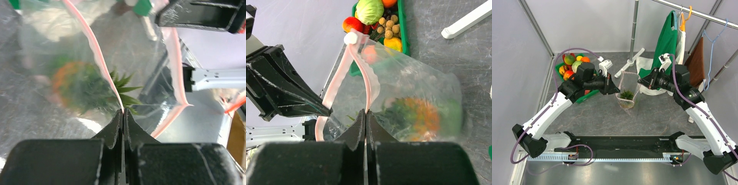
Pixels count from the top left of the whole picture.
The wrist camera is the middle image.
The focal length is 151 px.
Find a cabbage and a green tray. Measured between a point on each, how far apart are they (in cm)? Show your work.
Cabbage: pixel (369, 9), depth ≈ 49.7 cm
Green tray: pixel (402, 26), depth ≈ 48.4 cm
Offset in the image plane ≈ 12.2 cm
Depth offset = 49.7 - 48.4 = 1.3 cm
Distance = √(offset in the image plane² + depth offset²) = √(12.2² + 1.3²) = 12.3 cm
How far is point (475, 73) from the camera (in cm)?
37.5
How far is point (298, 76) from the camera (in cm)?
22.8
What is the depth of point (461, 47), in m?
0.413
